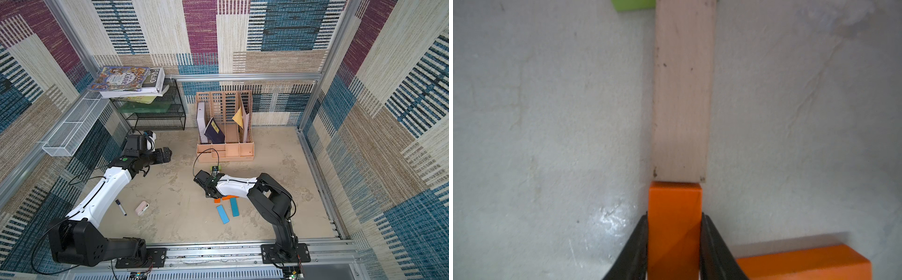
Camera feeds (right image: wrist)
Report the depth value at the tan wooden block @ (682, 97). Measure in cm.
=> 8.1 centimetres
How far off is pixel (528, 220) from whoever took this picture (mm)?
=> 98 millimetres
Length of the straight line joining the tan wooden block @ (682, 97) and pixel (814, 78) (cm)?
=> 8.2 centimetres
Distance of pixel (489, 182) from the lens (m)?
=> 0.096 metres
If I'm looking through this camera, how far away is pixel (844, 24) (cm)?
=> 9.3 centimetres
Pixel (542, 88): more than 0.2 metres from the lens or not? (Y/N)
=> N
